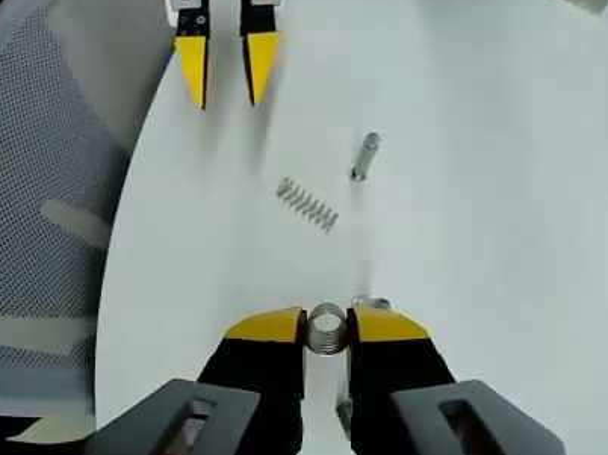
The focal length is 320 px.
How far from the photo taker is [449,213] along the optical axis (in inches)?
10.05

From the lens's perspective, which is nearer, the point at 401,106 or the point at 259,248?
the point at 259,248

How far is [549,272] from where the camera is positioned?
0.243 meters

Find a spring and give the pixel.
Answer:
(328, 331)

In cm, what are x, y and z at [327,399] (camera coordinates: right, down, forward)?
(1.6, 13.2, 21.7)

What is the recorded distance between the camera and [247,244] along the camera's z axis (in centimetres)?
24.4

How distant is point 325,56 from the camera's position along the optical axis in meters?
0.293

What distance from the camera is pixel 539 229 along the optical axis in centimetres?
25.4

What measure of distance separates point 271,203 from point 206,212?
53 millimetres

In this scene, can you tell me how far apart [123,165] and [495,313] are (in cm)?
36.9

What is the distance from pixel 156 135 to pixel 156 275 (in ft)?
0.417

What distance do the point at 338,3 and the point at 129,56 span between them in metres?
0.252

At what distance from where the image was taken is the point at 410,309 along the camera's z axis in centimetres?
23.5

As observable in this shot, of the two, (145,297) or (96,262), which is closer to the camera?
(145,297)

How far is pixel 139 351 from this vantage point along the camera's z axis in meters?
0.218

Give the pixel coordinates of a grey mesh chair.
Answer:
(17, 222)

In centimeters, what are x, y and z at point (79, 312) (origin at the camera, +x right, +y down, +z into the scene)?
(-19.8, 8.6, 22.8)

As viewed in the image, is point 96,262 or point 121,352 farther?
point 96,262

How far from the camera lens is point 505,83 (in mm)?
296
